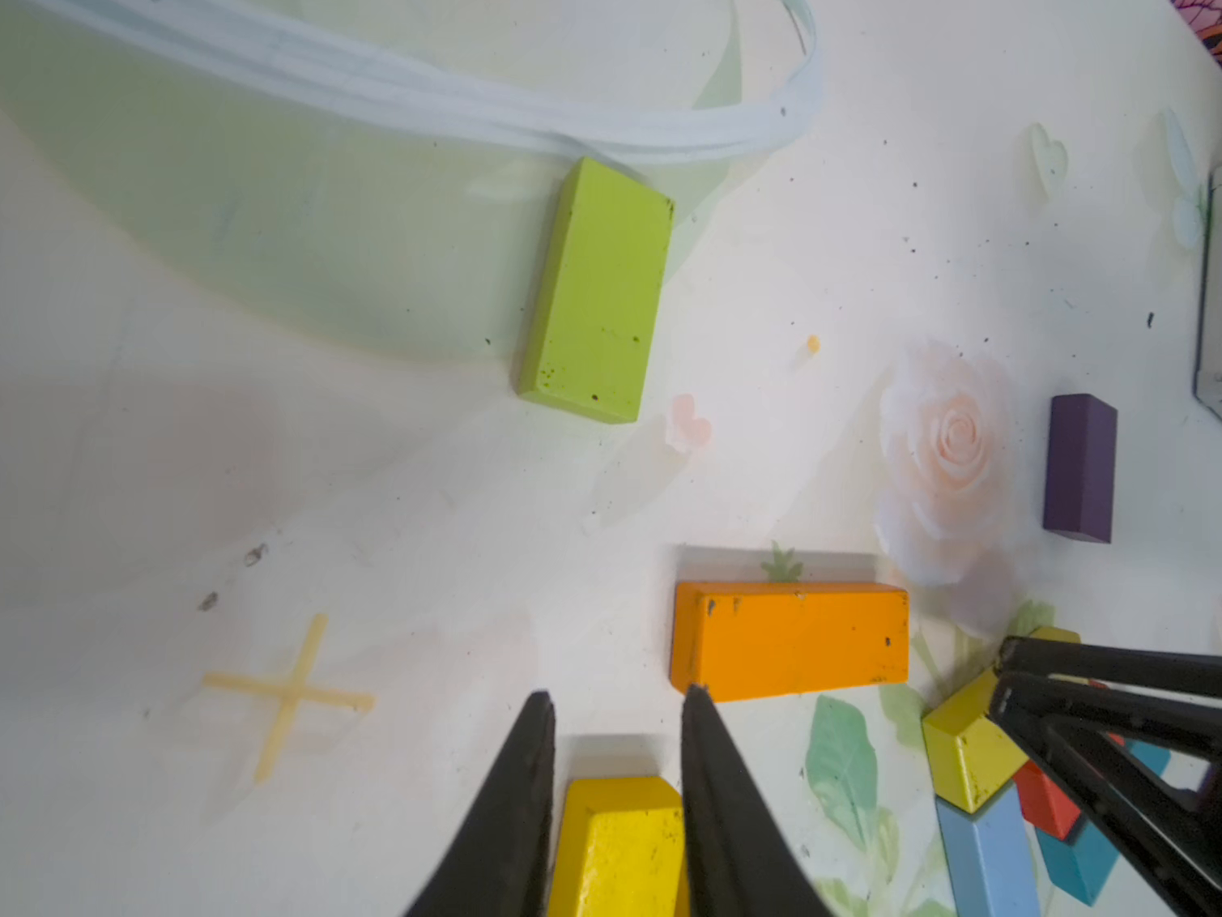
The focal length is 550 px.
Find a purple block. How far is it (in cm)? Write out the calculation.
Pixel: (1080, 465)
Endpoints: (1076, 539), (1085, 393)
Apparent span = sqrt((1085 - 1076)**2 + (539 - 393)**2) = 146 px
Physical span ~ 6.3 cm
Distance from the camera = focal length * physical span / apparent span = 550 * 6.3 / 146 = 23.7 cm
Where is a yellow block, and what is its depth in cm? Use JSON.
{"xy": [620, 838], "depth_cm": 13.6}
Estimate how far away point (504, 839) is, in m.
0.064
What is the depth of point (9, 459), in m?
0.100
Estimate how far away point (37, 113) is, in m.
0.105
